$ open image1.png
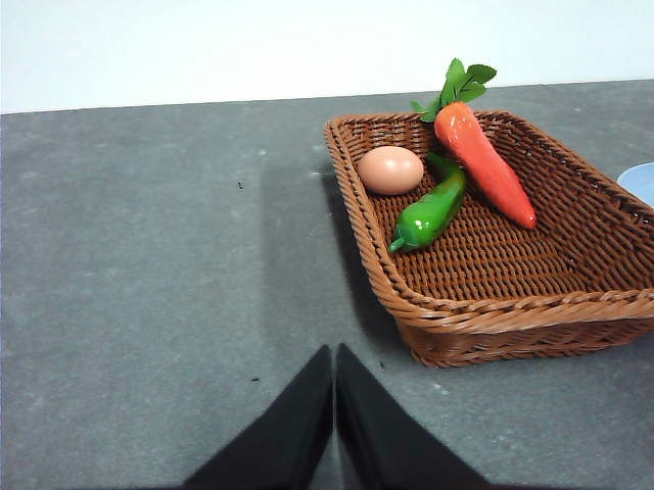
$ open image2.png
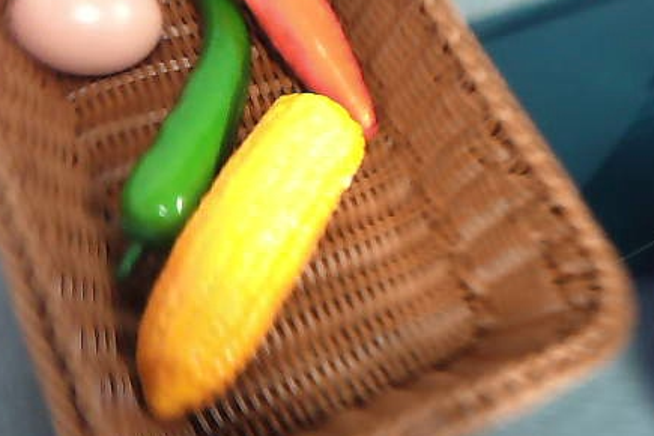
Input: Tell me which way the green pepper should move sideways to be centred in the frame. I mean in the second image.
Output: Right
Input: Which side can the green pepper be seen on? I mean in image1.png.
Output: Right
